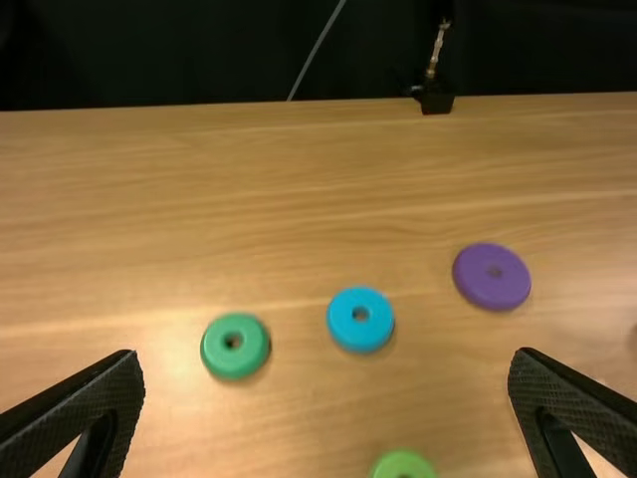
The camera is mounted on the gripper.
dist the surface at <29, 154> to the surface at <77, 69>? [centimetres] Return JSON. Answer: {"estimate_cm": 15.4}
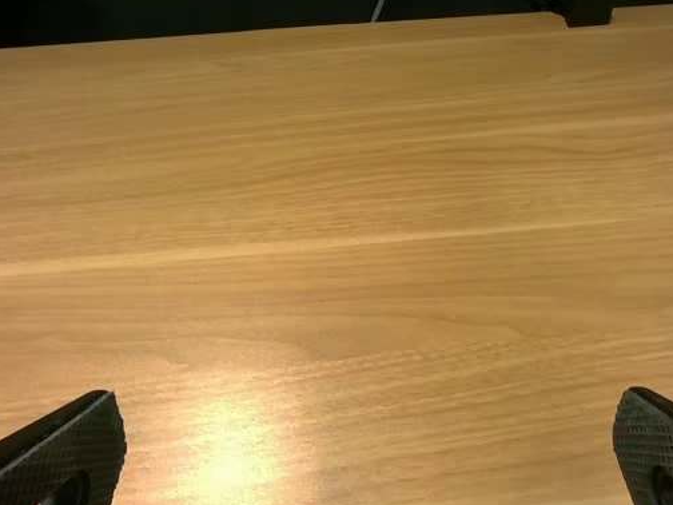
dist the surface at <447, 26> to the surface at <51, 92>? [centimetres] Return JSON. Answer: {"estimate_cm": 39.8}
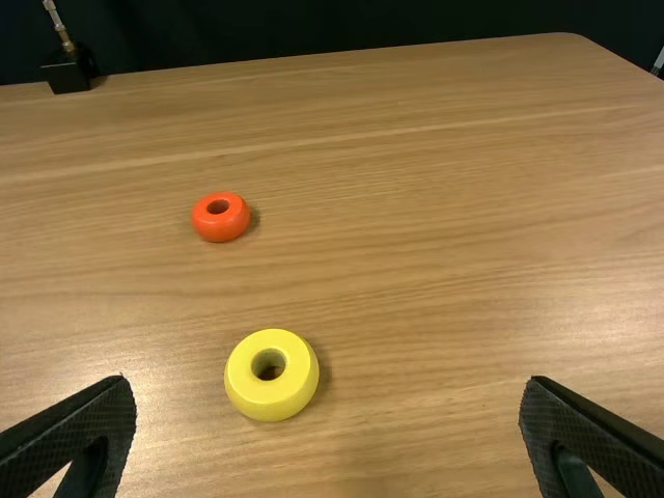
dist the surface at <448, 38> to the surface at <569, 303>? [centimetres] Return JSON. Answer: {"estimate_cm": 56.1}
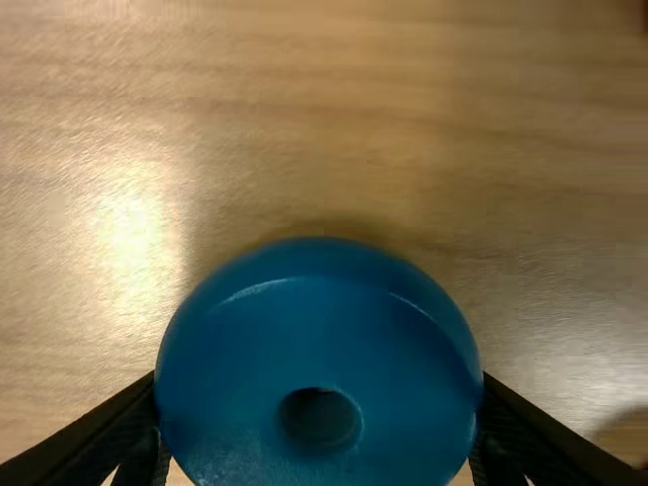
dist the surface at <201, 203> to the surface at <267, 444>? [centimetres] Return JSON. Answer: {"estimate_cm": 5.1}
